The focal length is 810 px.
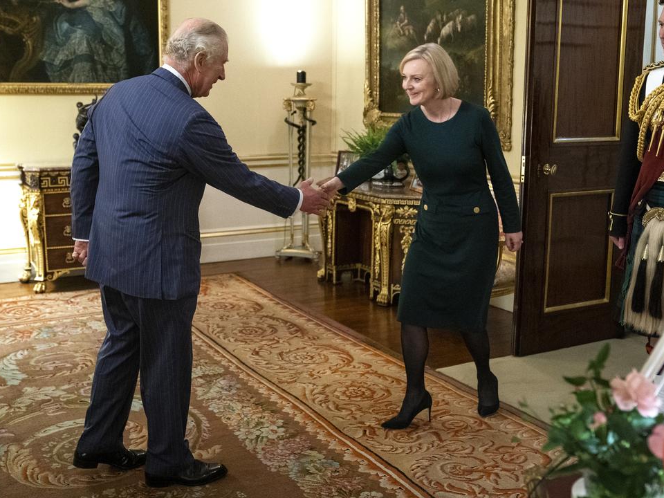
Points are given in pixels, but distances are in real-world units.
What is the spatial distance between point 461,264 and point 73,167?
165 cm

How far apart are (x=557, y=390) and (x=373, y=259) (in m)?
2.13

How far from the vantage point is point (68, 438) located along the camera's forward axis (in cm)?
343

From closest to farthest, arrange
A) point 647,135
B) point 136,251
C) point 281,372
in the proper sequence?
1. point 136,251
2. point 647,135
3. point 281,372

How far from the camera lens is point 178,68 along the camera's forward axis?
111 inches

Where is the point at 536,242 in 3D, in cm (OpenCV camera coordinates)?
(115, -4, 458)

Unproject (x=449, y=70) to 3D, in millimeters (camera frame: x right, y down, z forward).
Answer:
(482, -733, 3338)

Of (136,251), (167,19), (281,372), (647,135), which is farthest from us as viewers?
(167,19)

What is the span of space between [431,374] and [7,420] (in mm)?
2115

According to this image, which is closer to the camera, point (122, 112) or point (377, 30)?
point (122, 112)

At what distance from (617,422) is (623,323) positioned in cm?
221

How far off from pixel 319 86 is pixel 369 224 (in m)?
1.87

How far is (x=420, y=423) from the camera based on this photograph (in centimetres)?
363

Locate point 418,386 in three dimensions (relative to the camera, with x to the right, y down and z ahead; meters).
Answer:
(0.38, 0.60, 3.56)

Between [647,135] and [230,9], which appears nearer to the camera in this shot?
[647,135]

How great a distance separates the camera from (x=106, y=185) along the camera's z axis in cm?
280

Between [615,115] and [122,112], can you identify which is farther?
[615,115]

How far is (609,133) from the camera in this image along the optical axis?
473 cm

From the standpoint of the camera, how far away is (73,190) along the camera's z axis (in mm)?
3045

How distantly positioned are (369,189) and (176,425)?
3.47m

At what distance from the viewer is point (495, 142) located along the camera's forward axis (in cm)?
341

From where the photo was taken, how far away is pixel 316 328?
17.1ft

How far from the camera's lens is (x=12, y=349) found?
4684 millimetres
